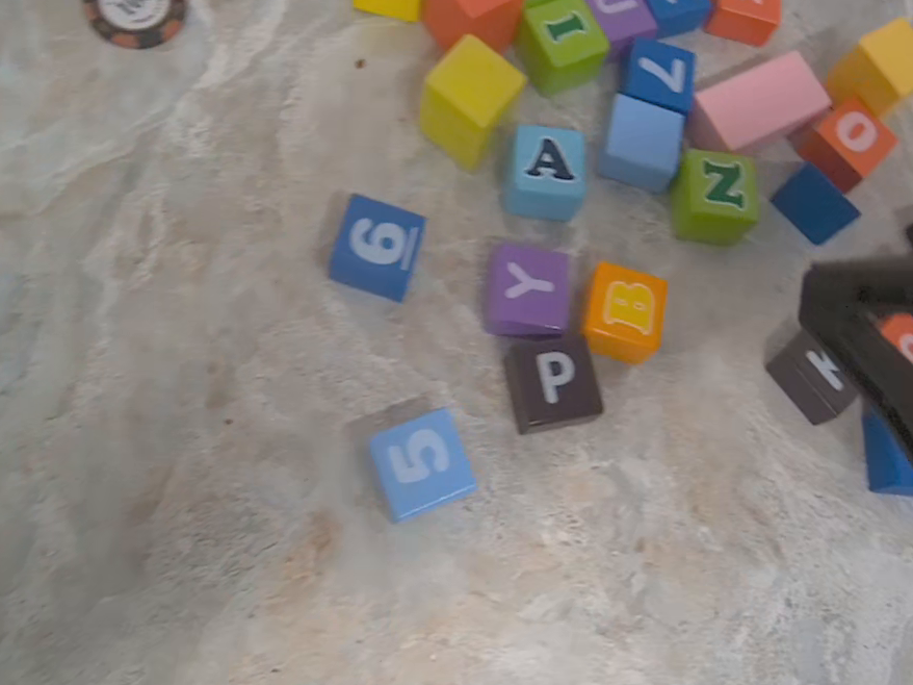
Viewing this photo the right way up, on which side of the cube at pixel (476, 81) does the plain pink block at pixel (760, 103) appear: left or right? right
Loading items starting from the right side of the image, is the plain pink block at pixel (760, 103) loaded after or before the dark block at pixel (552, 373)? before
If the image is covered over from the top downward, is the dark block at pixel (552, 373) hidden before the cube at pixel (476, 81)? no
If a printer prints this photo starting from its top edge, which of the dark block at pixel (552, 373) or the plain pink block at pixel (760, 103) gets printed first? the plain pink block
